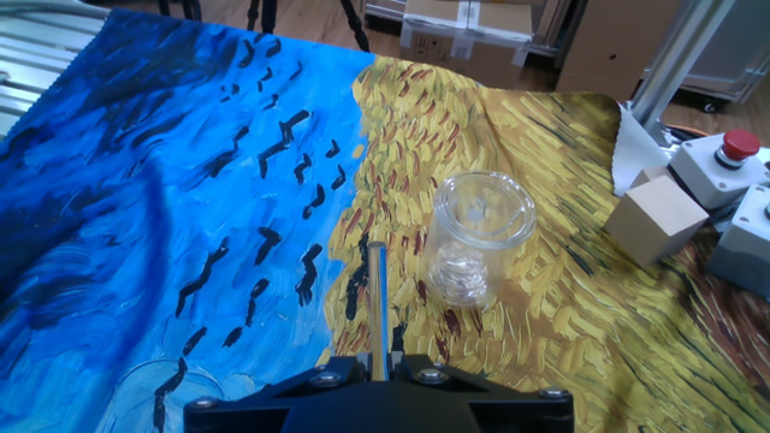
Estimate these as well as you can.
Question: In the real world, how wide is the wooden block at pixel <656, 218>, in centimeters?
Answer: 7.8 cm.

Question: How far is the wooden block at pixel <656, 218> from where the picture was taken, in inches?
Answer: 20.5 in.

